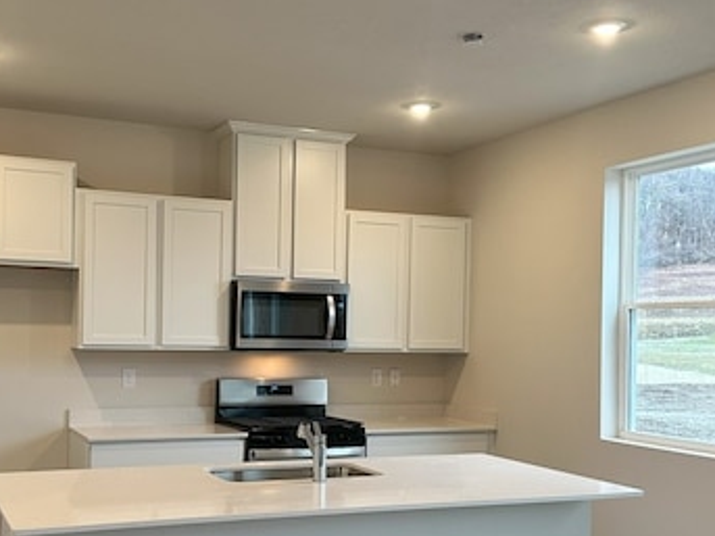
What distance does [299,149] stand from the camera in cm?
517

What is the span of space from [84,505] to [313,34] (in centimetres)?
204

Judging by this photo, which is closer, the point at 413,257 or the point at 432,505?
the point at 432,505

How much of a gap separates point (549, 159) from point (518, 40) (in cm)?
147

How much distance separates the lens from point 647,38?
12.2 feet

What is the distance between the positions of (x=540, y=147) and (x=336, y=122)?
116cm

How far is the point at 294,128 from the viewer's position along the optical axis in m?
5.13

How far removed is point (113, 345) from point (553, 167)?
8.52 feet

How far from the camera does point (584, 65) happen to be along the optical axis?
161 inches

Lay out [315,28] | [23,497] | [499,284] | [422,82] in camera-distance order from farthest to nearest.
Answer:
1. [499,284]
2. [422,82]
3. [315,28]
4. [23,497]

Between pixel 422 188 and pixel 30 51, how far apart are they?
2.91 metres

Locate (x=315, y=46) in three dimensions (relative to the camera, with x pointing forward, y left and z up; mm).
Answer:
(3780, 179, 913)

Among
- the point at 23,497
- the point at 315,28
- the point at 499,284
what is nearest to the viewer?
the point at 23,497

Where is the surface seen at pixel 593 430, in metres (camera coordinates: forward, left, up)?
(4.66, -1.21, -0.84)

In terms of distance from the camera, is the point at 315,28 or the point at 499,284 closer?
the point at 315,28

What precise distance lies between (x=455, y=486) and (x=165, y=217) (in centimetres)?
239

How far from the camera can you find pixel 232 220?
16.4 feet

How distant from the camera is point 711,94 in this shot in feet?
13.6

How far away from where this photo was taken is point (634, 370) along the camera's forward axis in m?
4.61

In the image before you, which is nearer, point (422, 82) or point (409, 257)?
point (422, 82)

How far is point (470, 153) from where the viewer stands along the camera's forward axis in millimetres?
5859

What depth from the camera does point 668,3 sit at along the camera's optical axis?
11.0 ft

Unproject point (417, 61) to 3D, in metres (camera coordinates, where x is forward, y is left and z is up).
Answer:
(4.00, -0.26, 0.89)
